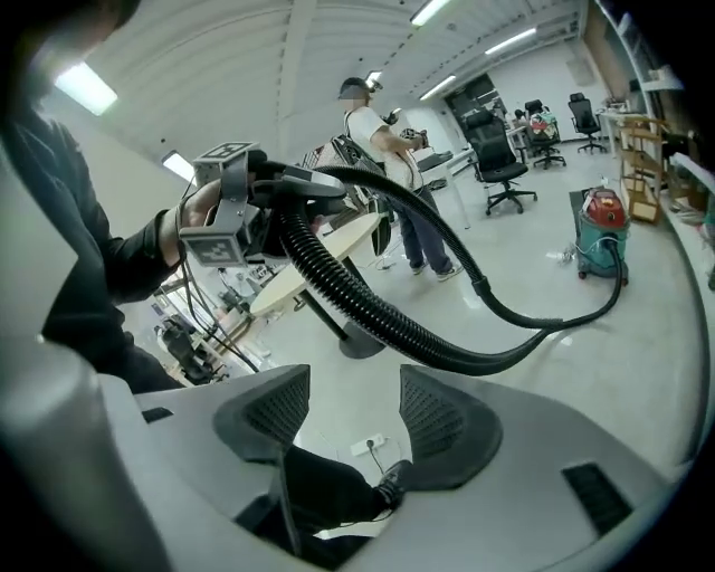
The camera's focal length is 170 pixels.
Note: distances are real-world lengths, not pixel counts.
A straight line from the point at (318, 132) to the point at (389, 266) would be 3.95 metres long.
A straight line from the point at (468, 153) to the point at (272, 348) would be 3.57 metres long.
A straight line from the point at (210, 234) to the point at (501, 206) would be 2.66 metres long.
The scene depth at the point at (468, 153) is 1.48 metres.
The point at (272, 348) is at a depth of 2.17 metres.
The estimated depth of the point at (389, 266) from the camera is 2.07 metres.
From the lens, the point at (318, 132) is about 3.31 metres away.
